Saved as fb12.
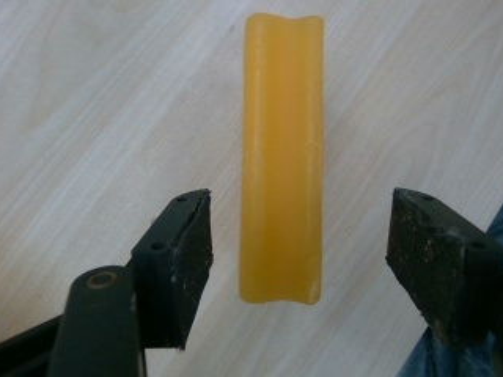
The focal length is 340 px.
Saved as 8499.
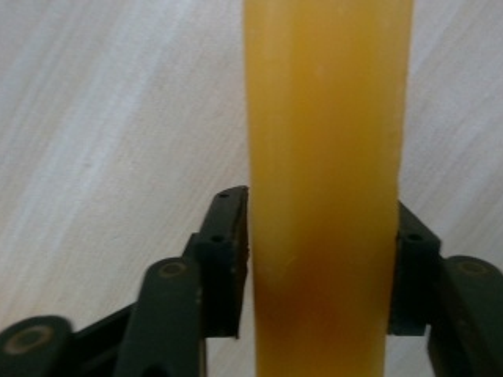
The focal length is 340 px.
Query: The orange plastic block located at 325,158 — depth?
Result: 6.3 cm
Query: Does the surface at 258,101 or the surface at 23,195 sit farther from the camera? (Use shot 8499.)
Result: the surface at 23,195
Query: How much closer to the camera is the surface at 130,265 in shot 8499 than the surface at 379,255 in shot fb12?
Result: 4.4 cm
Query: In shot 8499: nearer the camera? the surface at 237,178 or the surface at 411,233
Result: the surface at 411,233
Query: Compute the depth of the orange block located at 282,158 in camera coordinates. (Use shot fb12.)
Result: 12.1 cm
